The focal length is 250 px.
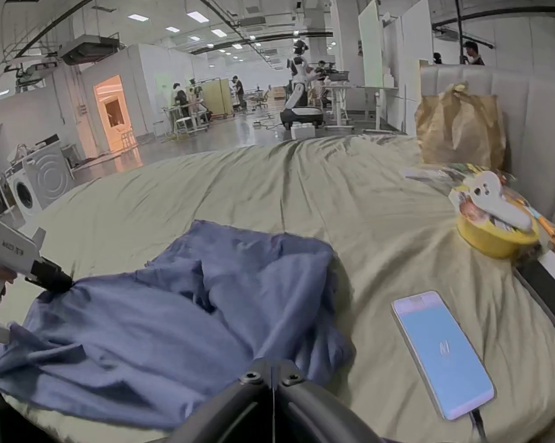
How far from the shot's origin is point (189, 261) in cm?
34.2

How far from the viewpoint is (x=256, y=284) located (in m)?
0.30

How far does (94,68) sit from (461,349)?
890.2 cm

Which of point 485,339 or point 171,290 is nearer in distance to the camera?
point 485,339

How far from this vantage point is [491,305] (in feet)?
0.79

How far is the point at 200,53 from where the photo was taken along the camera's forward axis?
20.730 feet

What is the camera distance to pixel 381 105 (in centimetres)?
384.4

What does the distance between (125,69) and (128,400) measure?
8186 millimetres

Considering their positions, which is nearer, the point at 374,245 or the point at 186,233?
the point at 374,245

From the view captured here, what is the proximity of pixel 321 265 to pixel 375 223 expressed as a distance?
0.614 ft

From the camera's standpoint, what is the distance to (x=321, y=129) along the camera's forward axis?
151.12 inches

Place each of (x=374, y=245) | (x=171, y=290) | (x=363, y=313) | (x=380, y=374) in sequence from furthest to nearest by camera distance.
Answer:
(x=374, y=245) → (x=171, y=290) → (x=363, y=313) → (x=380, y=374)

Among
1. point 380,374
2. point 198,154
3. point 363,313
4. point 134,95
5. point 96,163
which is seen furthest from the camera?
point 134,95

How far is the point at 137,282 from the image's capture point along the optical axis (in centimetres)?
32.4

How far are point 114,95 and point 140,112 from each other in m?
1.12

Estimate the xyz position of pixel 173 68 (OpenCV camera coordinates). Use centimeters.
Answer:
(-308.9, -476.4, 635.0)

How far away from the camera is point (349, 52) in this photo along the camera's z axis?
4762mm

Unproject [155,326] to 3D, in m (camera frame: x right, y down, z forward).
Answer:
(-0.143, 0.119, 0.249)

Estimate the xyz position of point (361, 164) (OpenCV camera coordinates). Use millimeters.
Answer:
(253, -178, 725)

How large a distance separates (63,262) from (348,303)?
2.021ft

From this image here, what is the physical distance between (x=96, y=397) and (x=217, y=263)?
24.6 centimetres

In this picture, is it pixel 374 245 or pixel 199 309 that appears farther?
pixel 374 245

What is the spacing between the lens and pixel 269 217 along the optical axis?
49.2 cm
